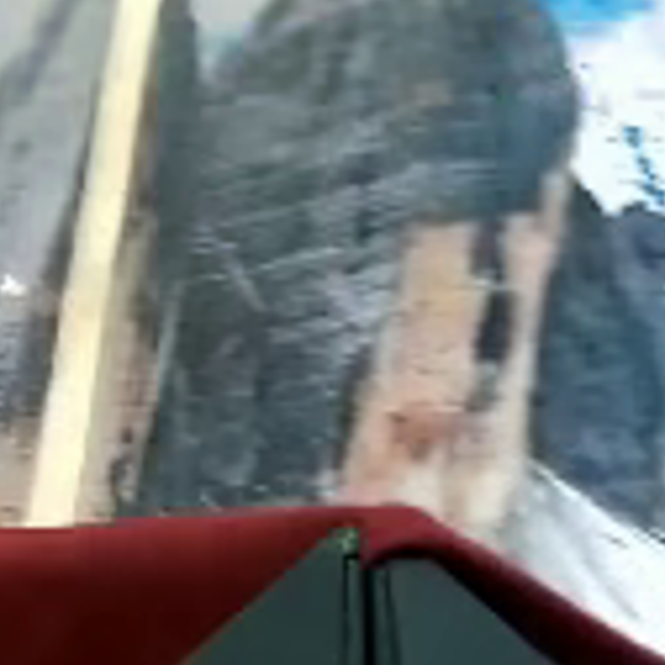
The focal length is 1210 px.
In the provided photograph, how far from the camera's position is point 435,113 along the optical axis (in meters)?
0.45

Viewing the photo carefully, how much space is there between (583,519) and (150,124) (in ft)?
0.91

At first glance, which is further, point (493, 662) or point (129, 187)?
point (129, 187)

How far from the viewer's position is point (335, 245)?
0.45 metres

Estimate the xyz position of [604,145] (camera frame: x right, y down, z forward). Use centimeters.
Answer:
(8.9, -6.1, 40.4)

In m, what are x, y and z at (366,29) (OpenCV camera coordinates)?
(0.013, -0.119, 0.485)

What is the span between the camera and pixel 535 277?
0.40m

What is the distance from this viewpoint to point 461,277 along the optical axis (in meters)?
0.42

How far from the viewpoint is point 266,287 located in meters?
0.47

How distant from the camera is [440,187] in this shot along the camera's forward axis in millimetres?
436

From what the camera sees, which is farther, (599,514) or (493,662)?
(599,514)

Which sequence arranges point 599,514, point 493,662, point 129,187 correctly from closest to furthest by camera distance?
1. point 493,662
2. point 599,514
3. point 129,187

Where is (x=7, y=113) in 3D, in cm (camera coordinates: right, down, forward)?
(-15.9, -10.7, 60.3)

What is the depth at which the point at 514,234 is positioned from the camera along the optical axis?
16.19 inches

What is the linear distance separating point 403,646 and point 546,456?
10.10 inches

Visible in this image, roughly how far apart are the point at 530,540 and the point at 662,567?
4.2 cm

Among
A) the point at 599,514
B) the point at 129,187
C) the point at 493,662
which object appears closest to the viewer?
the point at 493,662

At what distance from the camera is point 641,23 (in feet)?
1.36

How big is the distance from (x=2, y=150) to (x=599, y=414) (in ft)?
1.15

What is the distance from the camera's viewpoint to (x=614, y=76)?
41.2 centimetres

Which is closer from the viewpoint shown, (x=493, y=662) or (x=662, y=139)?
(x=493, y=662)

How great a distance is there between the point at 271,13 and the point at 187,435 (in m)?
0.18
